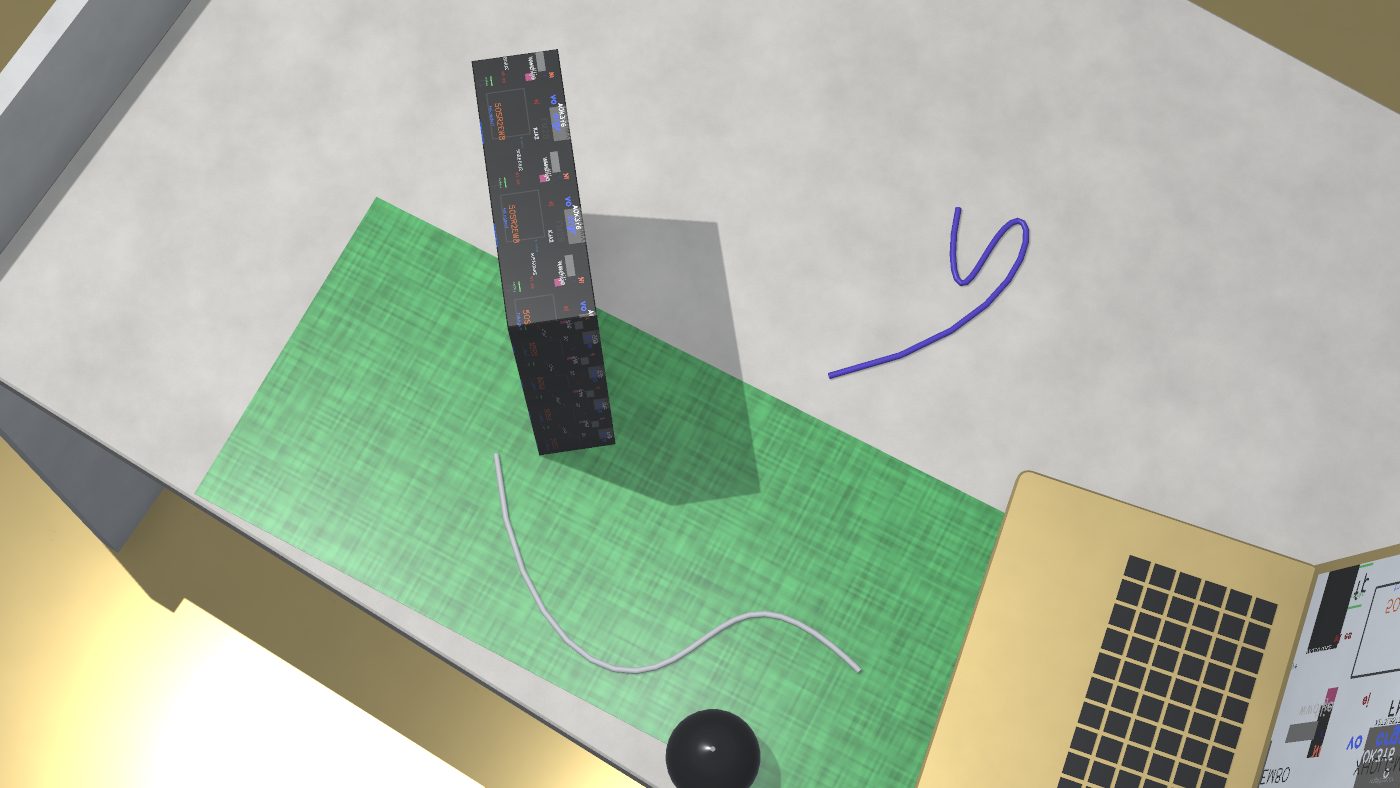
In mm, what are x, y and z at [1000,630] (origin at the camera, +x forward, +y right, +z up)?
(1811, 216, -170)

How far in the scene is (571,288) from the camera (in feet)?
5.24

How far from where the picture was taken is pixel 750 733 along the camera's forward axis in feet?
5.75

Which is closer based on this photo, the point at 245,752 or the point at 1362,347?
the point at 1362,347

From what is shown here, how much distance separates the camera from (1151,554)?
5.994 feet

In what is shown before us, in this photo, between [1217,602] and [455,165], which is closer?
[1217,602]

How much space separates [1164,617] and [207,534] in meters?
1.07

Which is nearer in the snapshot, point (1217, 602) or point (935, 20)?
point (1217, 602)

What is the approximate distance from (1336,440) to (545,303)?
63.7cm

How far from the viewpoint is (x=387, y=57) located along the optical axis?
1.97m

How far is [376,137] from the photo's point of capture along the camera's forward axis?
1.95 m

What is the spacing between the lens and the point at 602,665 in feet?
5.95

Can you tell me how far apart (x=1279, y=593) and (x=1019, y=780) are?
0.772 feet

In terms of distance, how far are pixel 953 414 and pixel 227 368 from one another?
0.55 m

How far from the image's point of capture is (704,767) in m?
1.73

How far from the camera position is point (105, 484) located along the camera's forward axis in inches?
93.24

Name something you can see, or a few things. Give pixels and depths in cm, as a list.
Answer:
- box (543, 250): 160.5 cm

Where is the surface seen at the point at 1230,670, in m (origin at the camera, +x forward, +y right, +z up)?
(1.801, 0.380, -0.198)
